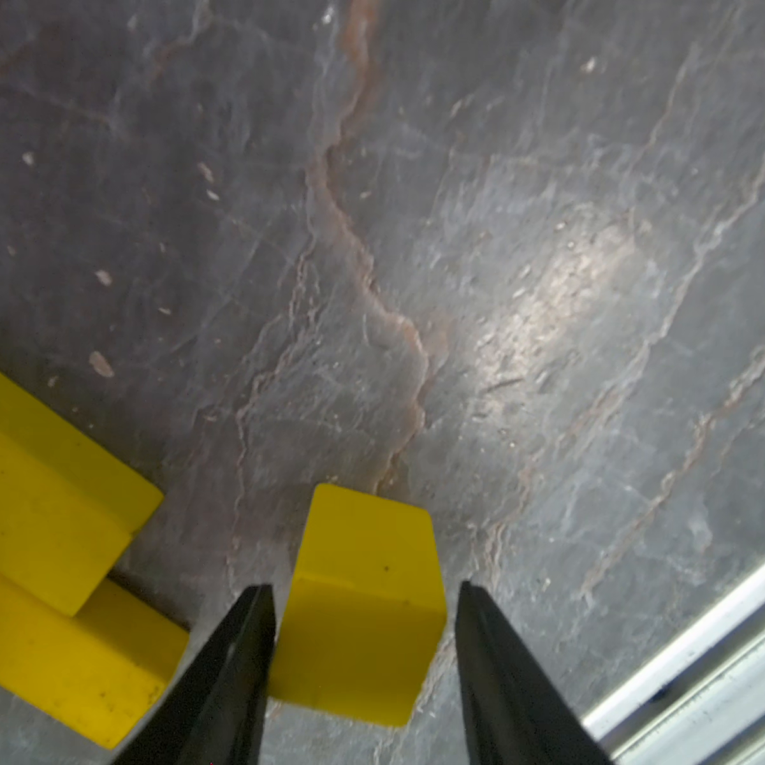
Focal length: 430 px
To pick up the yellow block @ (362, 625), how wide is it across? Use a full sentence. For the yellow block @ (362, 625), the width is 29 mm.
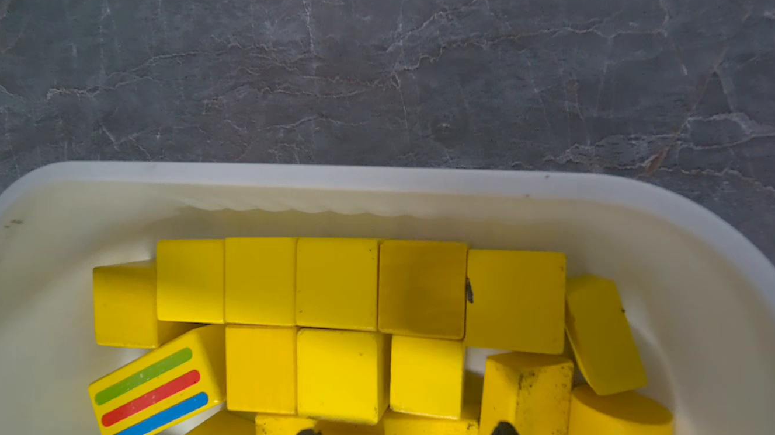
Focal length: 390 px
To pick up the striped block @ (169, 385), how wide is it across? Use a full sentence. For the striped block @ (169, 385), the width is 28 mm.
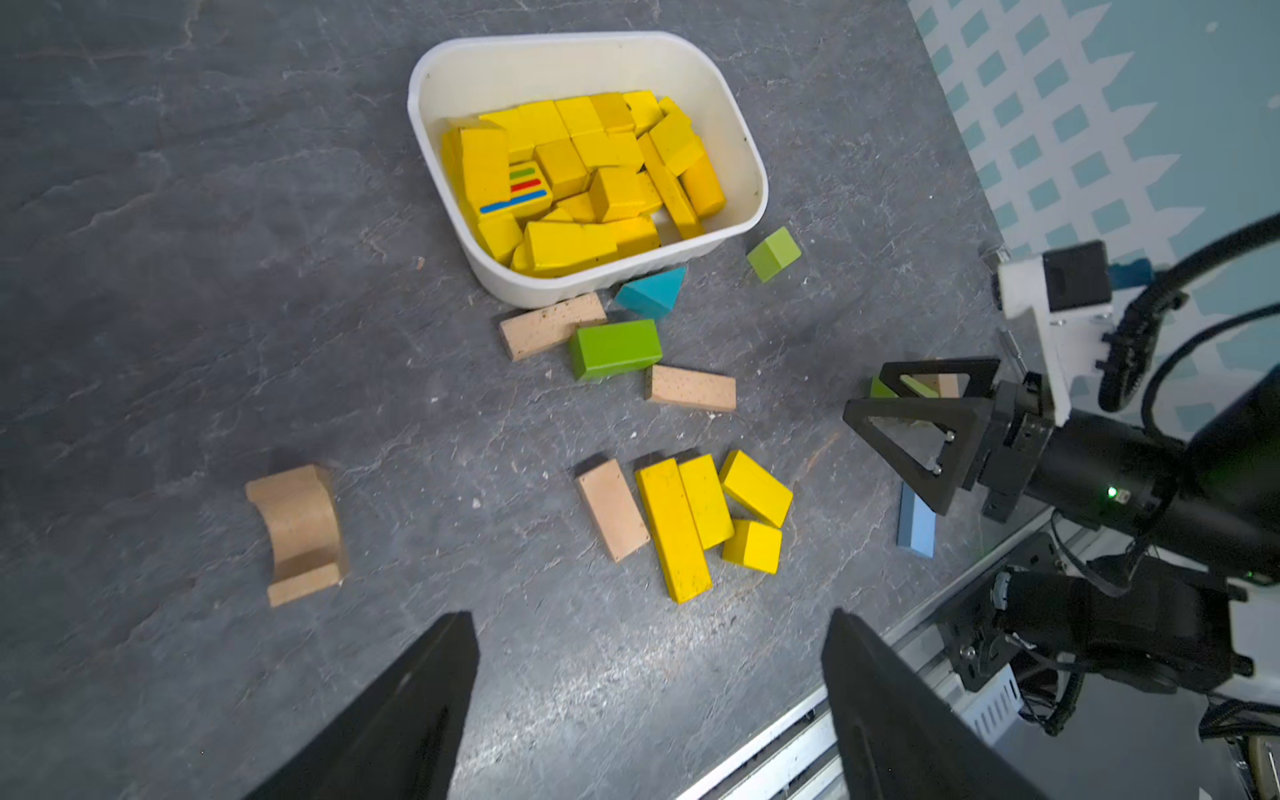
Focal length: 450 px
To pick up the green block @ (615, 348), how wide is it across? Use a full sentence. For the green block @ (615, 348), the width is 34 mm.
